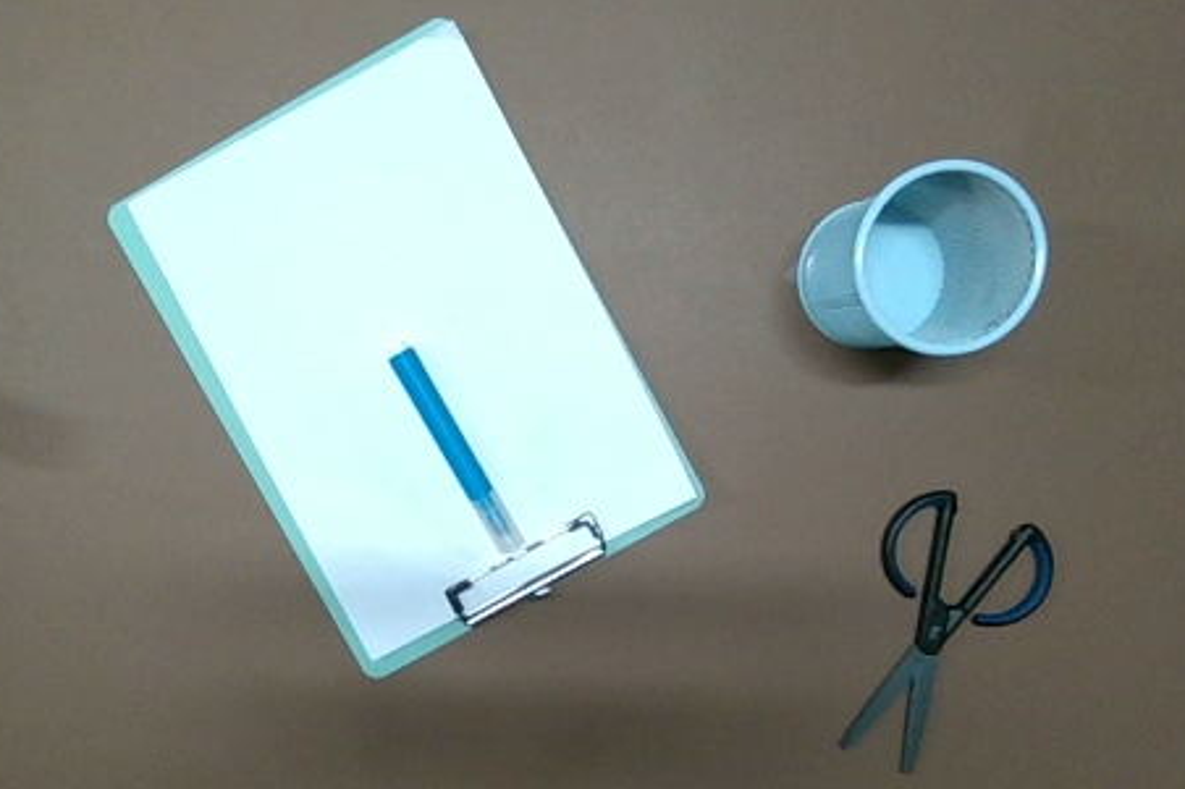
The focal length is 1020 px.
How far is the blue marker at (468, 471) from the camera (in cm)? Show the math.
Real size ≈ 12.9 cm
Edges: (399, 351), (513, 549)
Size in the image = √((513 − 399)² + (549 − 351)²) = 228 px
Distance = focal length × real size ÷ size in the image = 1020 × 12.9 ÷ 228 = 57.7 cm
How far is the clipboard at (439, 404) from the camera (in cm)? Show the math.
Real size ≈ 31.0 cm
Edges: (275, 112), (545, 591)
Size in the image = √((545 − 275)² + (591 − 112)²) = 550 px
Distance = focal length × real size ÷ size in the image = 1020 × 31.0 ÷ 550 = 57.5 cm
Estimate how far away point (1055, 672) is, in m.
0.581
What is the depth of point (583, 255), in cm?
57.0
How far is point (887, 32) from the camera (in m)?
0.555
